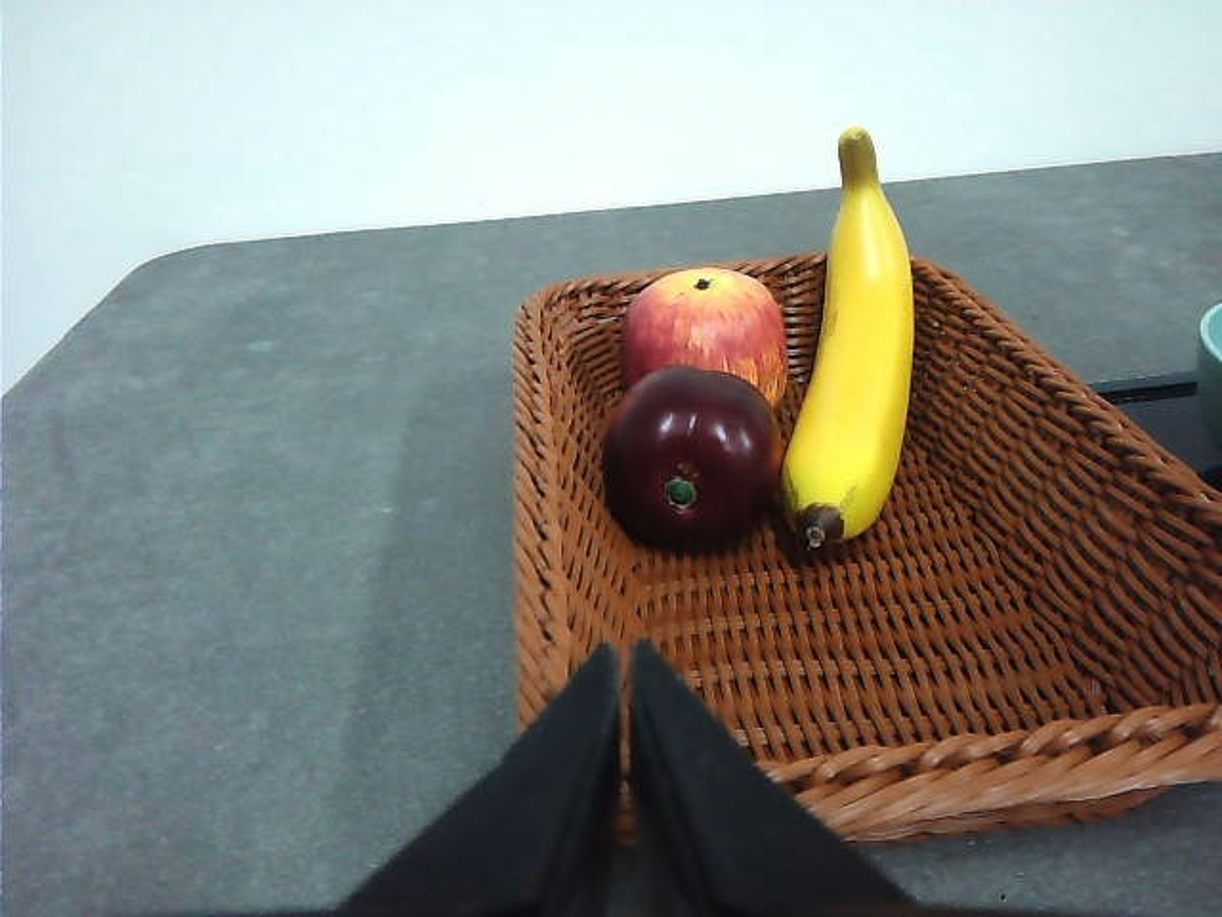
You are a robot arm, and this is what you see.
[request] If the wrist turned the camera toward the yellow banana, would it be turning left or right?
[reply] right
[request] Does the yellow banana lie within pixel columns width / 2 to width?
[reply] yes
